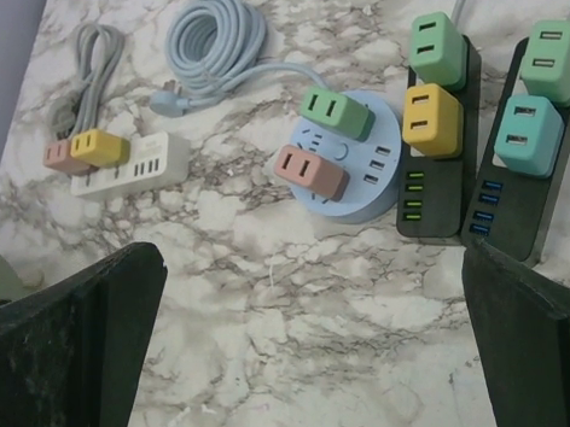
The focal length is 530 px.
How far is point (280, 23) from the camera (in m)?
0.55
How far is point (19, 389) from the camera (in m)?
0.08
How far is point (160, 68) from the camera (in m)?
0.63
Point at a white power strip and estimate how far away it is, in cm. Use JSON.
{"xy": [156, 169], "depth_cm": 54.2}
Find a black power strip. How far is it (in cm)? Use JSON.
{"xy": [511, 208], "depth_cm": 34.8}
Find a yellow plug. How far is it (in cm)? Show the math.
Pixel: (432, 111)
Opposite edges: (432, 83), (432, 157)
Apparent span = 157 - 83 = 74 px
True span: about 5.0 cm
Depth = focal length * true span / apparent span = 530 * 5.0 / 74 = 35.8 cm
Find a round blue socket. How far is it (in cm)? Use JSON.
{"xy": [368, 159], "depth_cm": 41.3}
